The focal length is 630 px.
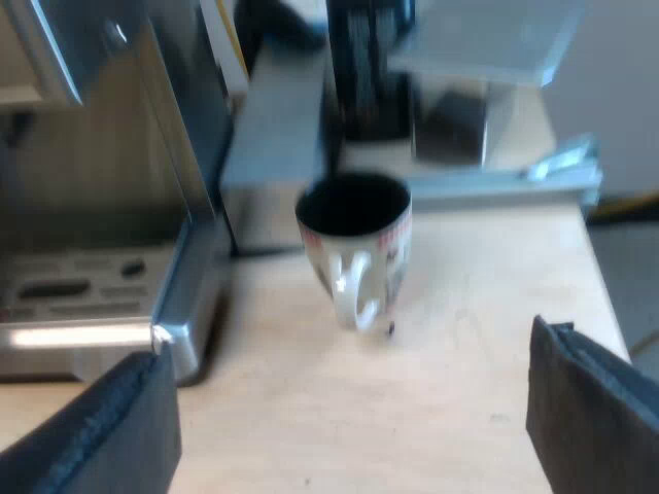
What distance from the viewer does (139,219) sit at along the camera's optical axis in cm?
52.4

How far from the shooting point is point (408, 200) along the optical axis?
443 mm

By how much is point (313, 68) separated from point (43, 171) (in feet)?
0.963

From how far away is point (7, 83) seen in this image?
32.3cm

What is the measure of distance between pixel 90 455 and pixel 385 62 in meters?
0.584

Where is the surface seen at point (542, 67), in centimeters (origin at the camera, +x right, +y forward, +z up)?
(16.3, 50.8, 15.3)

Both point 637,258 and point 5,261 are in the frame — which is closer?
point 5,261

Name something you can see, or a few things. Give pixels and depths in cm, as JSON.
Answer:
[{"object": "mug", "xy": [357, 247], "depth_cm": 41.8}]

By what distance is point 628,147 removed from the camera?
5.142 feet

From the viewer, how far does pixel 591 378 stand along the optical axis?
0.087 m

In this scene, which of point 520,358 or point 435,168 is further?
point 435,168

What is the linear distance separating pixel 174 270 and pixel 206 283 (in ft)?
0.086

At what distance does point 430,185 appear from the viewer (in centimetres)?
57.3

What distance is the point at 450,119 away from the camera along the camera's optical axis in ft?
2.020

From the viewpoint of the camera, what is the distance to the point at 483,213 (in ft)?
1.883

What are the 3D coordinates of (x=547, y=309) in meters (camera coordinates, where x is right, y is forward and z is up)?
(0.159, 0.481, -0.039)

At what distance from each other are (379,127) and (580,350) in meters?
0.587

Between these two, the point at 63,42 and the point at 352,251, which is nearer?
the point at 63,42
